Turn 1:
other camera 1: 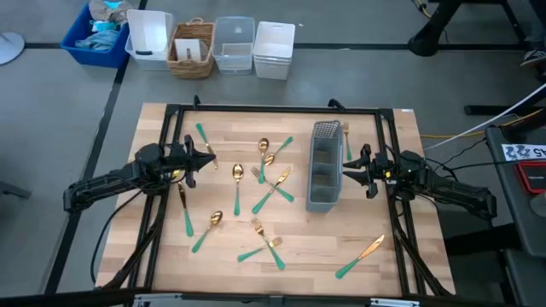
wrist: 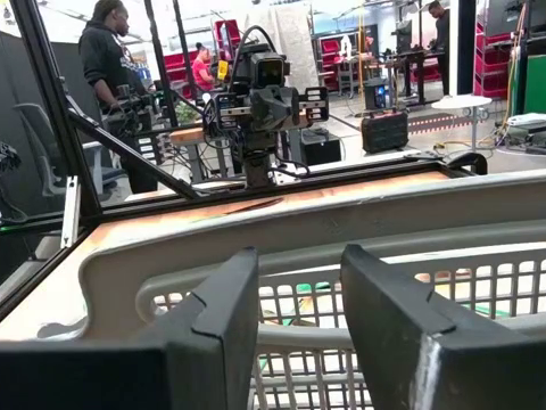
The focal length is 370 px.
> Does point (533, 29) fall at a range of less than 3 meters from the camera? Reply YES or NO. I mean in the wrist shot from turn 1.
NO
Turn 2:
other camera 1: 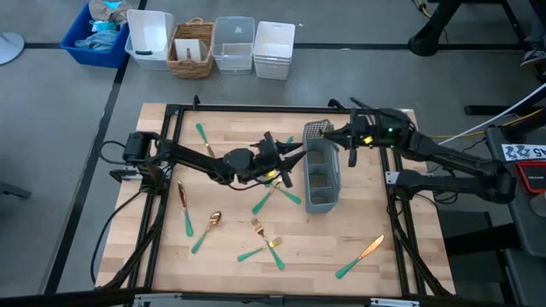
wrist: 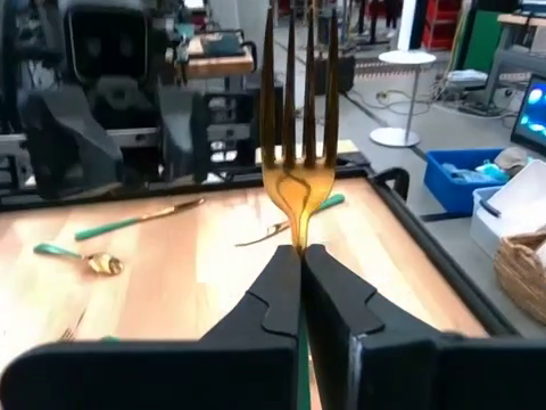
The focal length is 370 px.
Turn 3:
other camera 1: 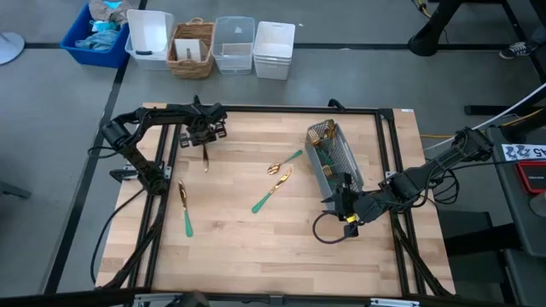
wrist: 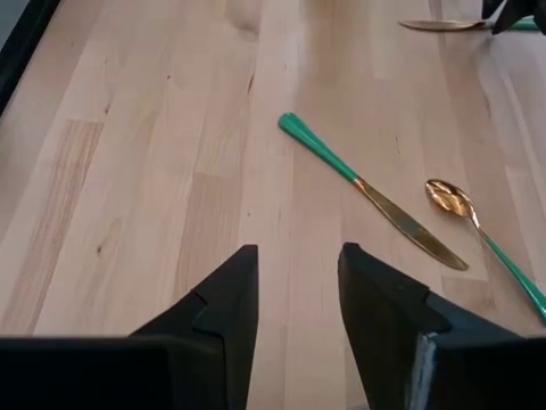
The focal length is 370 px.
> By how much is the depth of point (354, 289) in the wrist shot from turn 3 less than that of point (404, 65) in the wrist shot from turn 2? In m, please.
2.91 meters
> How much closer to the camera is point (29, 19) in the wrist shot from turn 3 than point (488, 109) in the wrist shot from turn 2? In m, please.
3.49 meters
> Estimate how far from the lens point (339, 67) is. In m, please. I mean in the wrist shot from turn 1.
5.14 meters
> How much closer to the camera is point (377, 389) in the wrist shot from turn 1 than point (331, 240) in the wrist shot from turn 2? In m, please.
0.51 meters
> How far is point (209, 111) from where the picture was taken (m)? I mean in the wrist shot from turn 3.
0.38 meters
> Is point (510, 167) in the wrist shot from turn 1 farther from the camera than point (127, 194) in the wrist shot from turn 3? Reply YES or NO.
YES
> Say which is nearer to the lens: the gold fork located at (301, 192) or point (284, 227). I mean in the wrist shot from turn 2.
The gold fork located at (301, 192)
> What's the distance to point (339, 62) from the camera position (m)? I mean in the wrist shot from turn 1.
5.09 meters
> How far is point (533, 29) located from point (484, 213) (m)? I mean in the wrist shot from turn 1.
5.20 meters
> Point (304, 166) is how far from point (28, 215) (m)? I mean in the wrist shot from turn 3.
0.25 meters
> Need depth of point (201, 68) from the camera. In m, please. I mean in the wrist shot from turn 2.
1.91 meters
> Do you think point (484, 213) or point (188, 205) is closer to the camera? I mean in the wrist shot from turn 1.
Point (484, 213)
